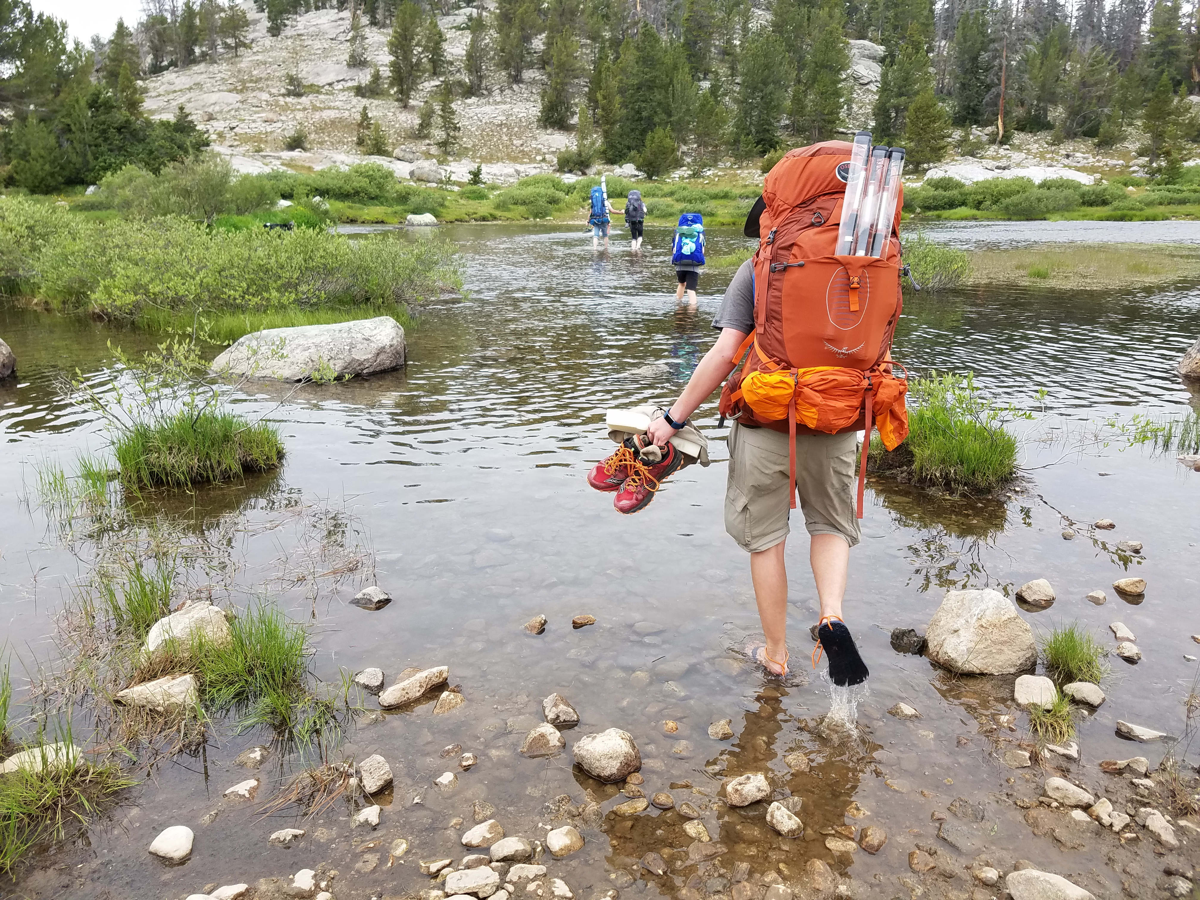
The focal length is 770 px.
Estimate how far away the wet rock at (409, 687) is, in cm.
432.8
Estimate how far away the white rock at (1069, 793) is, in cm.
347.9
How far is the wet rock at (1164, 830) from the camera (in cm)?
322.9
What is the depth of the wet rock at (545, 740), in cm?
394.5
